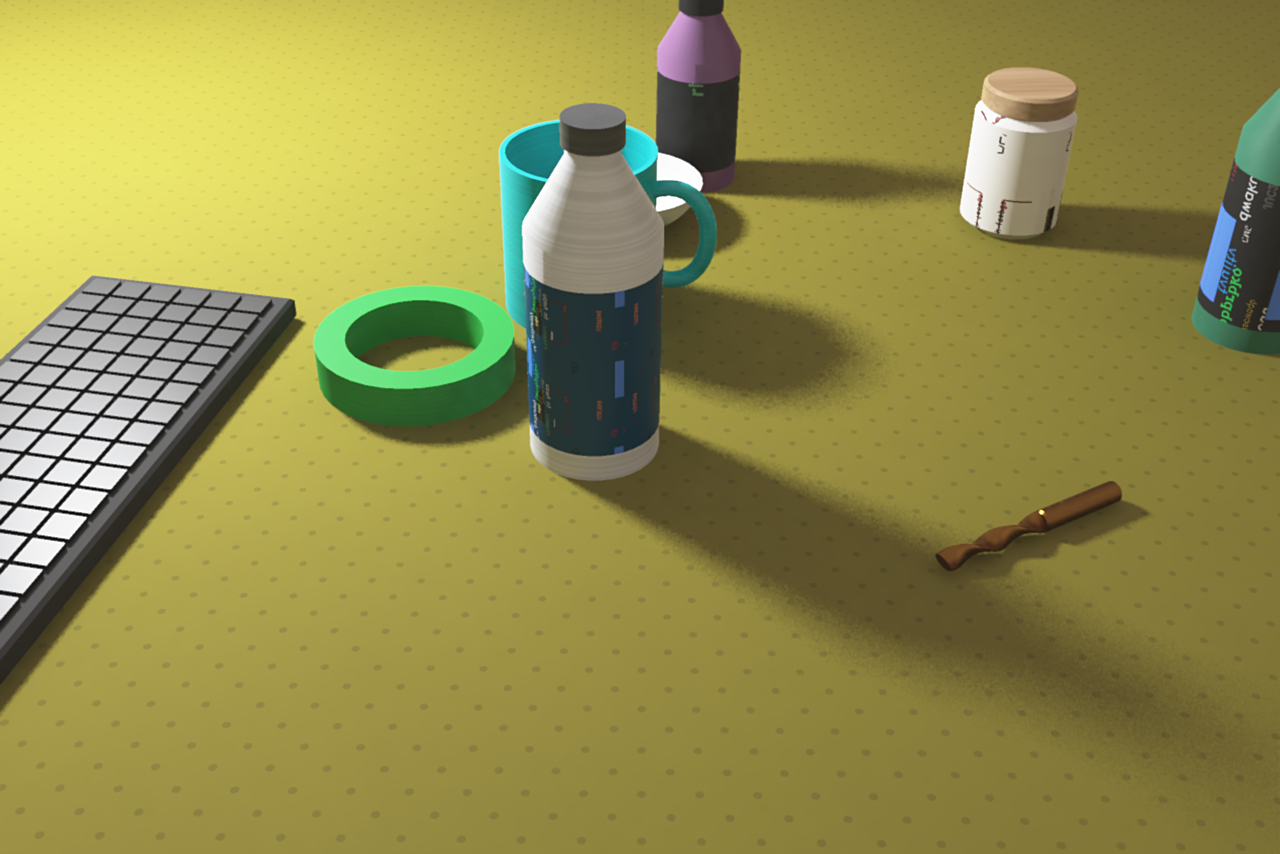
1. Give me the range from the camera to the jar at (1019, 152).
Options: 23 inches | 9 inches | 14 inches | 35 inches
35 inches
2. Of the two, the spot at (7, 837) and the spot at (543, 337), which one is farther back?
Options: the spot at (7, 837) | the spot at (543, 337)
the spot at (543, 337)
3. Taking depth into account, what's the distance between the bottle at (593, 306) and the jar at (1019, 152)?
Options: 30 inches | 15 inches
15 inches
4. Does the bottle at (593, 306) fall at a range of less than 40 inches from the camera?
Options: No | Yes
Yes
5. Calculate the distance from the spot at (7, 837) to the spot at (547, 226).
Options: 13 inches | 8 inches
13 inches
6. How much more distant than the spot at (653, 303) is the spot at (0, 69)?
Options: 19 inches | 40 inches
19 inches
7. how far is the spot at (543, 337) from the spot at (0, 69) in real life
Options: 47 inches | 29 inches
29 inches
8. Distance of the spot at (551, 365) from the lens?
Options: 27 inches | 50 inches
27 inches
